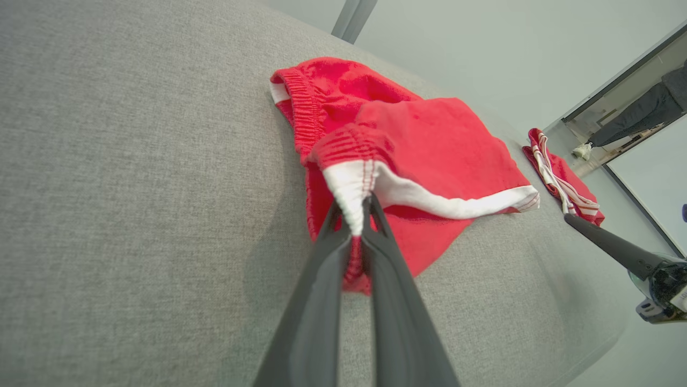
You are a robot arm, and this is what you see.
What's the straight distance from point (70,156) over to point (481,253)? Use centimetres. 29.9 centimetres.
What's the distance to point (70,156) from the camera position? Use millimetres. 121 millimetres.
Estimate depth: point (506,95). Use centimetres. 96.4 centimetres.
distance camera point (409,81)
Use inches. 16.1 inches.
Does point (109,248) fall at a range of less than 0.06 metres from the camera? No.
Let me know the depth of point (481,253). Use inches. 9.5 inches.
